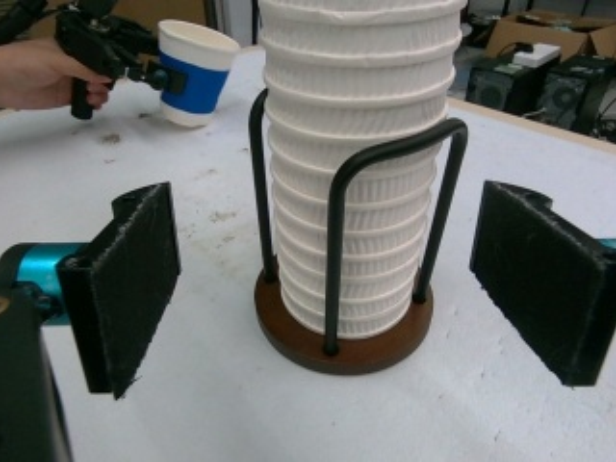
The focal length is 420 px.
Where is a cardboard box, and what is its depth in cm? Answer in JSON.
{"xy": [586, 35], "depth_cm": 204.0}
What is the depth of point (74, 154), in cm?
43.4
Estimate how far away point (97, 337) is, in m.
0.072
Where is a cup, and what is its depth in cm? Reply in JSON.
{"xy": [197, 51], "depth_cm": 42.3}
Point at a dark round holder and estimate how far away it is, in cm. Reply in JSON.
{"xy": [359, 357], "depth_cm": 21.6}
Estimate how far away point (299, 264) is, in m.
0.206
